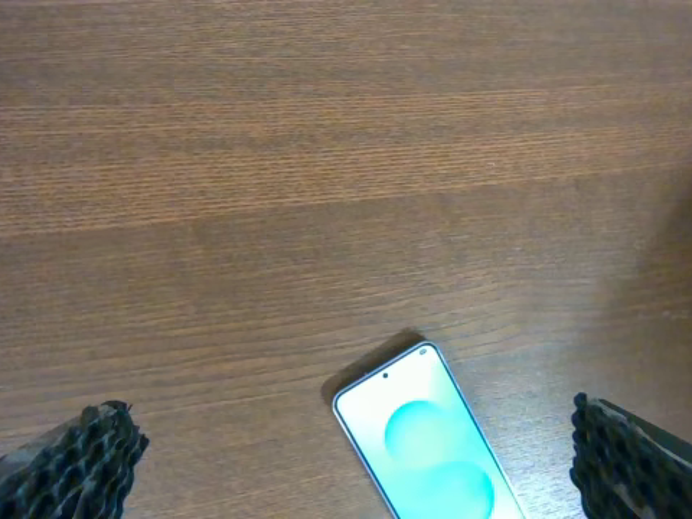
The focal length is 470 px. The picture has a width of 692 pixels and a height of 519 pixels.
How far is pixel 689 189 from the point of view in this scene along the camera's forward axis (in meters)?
0.32

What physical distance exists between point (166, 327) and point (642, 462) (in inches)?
9.11

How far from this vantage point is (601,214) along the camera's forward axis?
0.30m

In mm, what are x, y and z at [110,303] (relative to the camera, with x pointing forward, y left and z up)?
(250, 124, -23)

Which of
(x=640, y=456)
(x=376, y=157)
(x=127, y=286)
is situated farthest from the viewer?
(x=376, y=157)

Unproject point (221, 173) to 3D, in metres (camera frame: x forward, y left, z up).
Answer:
(0.260, 0.068, 0.047)

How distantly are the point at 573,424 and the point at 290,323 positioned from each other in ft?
0.65

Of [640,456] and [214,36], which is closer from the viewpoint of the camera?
[640,456]

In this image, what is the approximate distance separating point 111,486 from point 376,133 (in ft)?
0.75

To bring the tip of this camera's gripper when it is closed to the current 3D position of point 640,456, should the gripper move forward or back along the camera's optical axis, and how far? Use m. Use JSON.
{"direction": "back", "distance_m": 0.019}

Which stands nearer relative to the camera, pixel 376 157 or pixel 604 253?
pixel 376 157

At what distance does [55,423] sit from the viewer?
0.805 ft

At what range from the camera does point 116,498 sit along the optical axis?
0.09 m

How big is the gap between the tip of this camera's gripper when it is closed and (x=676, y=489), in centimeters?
5.5

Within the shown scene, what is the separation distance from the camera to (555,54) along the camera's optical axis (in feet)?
0.97

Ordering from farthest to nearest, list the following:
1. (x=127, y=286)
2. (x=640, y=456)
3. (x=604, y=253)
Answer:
1. (x=604, y=253)
2. (x=127, y=286)
3. (x=640, y=456)

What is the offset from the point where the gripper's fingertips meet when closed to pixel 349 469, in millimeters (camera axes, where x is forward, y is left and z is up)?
(178, 0, -89)

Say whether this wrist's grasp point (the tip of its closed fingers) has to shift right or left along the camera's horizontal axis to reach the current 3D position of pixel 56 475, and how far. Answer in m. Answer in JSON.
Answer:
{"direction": "left", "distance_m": 0.048}

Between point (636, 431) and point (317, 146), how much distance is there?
0.22 meters

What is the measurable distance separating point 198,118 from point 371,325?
0.494 feet

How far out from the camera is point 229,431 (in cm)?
26.1

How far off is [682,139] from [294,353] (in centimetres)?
30.0

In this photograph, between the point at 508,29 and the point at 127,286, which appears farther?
the point at 508,29

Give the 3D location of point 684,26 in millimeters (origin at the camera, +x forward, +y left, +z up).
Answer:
(315, -235, 162)

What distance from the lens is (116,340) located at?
250 mm

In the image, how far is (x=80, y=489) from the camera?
0.269ft

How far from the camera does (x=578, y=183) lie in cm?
30.0
